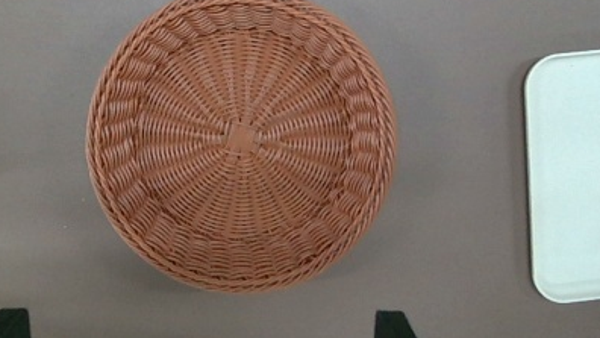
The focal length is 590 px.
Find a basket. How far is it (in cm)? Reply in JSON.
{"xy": [241, 134], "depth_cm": 59.7}
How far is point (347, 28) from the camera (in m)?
0.543
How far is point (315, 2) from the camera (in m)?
0.596
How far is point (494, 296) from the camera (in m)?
0.633
